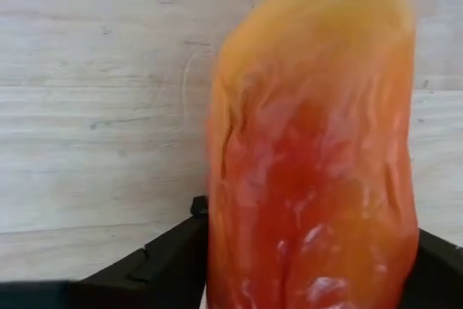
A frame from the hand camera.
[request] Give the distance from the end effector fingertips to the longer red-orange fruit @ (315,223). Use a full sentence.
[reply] The distance separating the longer red-orange fruit @ (315,223) from the fingertips is 0.047 metres.
